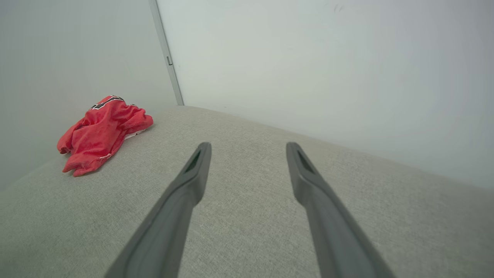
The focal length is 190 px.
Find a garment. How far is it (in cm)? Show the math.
Location: (102, 133)
Opposite edges: (68, 159), (134, 105)
Size in the image = sqrt((134 - 68)^2 + (159 - 105)^2) = 85 px
Actual size: about 17.6 cm
Distance = focal length * actual size / size in the image = 190 * 17.6 / 85 = 39.3 cm
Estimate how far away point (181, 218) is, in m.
0.07
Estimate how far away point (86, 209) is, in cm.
27.7
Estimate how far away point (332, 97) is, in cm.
49.6
